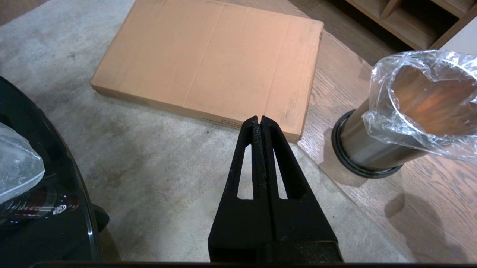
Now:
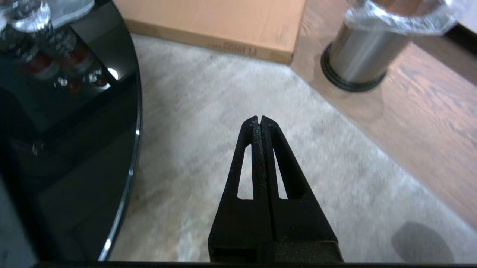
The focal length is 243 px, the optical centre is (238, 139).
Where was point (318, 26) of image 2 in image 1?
[329, 92]
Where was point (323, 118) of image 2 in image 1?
[334, 213]
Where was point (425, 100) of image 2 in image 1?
[451, 188]
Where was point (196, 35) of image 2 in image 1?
[190, 111]
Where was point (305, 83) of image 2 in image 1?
[314, 166]
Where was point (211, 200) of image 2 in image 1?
out of view
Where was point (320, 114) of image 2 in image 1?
[331, 207]
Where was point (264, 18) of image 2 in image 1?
[268, 90]
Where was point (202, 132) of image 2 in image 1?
[196, 229]
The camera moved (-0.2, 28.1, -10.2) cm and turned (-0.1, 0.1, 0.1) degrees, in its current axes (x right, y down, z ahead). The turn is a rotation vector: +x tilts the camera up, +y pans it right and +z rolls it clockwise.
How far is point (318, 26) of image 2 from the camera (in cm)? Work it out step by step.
In image 1: (329, 92)
Lens distortion: small
Without the rotation = (329, 92) rotated by (0.1, -0.1, -0.1) degrees = (328, 91)
Shift in y = 91 - 26 = 65 px
Pixels from centre = 91 - 139 = -48 px
Depth = (focal length · move down - pixels from centre · move ahead) / shift = (243 · 28.1 - (-48) · (-10.2)) / 65 = (6828.3 - 489.6) / 65 = 6338.7 / 65 = 97.5 cm
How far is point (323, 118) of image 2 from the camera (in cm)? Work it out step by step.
In image 1: (334, 213)
Lens distortion: small
Without the rotation = (334, 213) rotated by (0.1, -0.1, -0.1) degrees = (334, 212)
Shift in y = 212 - 118 = 94 px
Pixels from centre = 212 - 139 = 73 px
Depth = (focal length · move down - pixels from centre · move ahead) / shift = (243 · 28.1 - 73 · (-10.2)) / 94 = (6828.3 - (-744.6)) / 94 = 7572.9 / 94 = 80.6 cm
